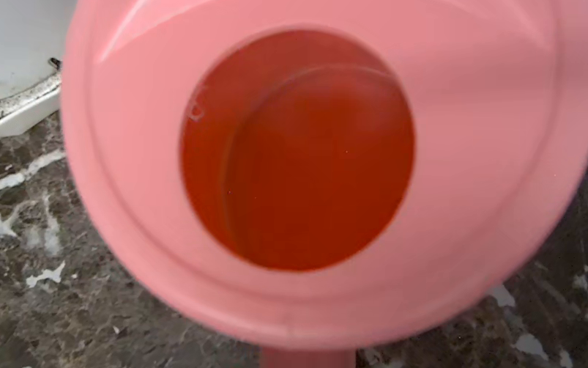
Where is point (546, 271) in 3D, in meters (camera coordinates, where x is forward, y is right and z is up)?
(0.184, 0.087, -0.027)

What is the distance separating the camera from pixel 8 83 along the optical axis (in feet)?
0.638

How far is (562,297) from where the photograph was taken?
18.3 centimetres

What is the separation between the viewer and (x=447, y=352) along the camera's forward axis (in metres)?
0.185

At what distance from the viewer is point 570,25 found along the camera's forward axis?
0.256 ft

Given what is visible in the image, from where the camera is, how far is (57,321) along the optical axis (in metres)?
0.205

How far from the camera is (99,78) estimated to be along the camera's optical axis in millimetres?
89

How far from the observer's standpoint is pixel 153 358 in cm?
19.8

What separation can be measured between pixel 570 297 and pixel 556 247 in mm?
16

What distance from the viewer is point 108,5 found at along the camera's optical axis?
0.297 feet

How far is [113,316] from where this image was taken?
0.665 ft

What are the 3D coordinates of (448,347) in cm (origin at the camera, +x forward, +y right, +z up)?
(18.5, 5.3, -5.2)

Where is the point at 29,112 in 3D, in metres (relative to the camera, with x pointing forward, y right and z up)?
(0.210, -0.119, 0.030)
